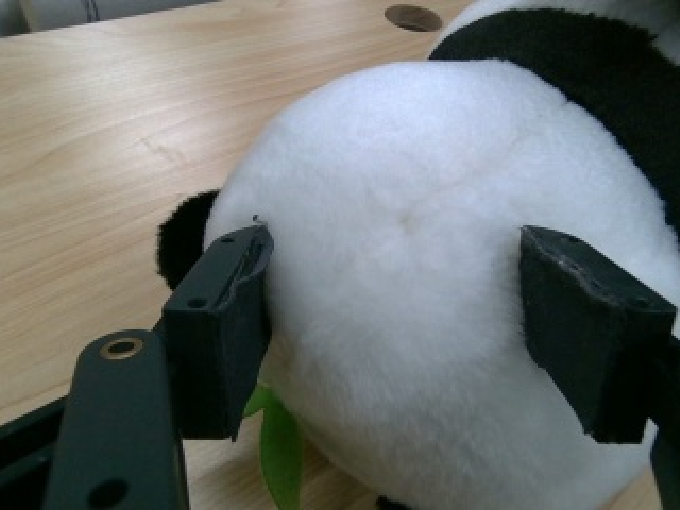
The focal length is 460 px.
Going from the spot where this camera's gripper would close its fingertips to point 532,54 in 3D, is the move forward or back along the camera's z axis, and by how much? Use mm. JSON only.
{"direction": "forward", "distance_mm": 21}

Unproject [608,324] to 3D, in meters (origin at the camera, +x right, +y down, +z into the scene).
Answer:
(0.039, 0.010, 0.066)

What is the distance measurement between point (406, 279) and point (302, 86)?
243mm

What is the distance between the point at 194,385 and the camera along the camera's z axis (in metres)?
0.07

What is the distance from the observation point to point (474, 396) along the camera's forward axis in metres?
0.09

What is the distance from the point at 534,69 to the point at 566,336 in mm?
88

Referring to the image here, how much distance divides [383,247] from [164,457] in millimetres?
54

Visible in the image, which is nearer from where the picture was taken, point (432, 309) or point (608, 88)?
point (432, 309)

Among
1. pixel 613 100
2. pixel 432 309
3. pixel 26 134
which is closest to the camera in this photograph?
pixel 432 309

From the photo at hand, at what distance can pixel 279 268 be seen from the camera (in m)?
0.10

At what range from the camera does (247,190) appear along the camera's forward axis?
4.12 inches

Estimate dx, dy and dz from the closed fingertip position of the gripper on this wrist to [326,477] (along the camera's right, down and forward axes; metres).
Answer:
(-0.016, 0.072, 0.042)

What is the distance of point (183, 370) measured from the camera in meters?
0.07

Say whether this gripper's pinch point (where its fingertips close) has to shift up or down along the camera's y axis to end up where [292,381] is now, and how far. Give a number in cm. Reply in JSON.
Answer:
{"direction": "down", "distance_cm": 2.4}

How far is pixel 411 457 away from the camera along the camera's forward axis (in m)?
0.09

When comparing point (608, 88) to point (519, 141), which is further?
point (608, 88)

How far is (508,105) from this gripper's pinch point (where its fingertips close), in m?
0.05

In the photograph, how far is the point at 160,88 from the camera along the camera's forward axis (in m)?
0.28

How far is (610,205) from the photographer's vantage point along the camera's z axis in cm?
9.7

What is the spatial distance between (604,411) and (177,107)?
26.8cm

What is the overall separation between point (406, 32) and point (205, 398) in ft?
1.18

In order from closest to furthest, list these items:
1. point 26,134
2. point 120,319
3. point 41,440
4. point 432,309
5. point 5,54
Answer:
point 41,440 → point 432,309 → point 120,319 → point 26,134 → point 5,54

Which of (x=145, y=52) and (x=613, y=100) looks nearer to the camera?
(x=613, y=100)

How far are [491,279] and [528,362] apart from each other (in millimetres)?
17

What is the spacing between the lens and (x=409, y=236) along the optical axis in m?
0.09

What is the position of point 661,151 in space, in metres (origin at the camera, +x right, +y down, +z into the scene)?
(0.085, -0.027, 0.120)

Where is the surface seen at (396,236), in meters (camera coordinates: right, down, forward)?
(0.011, -0.003, 0.090)
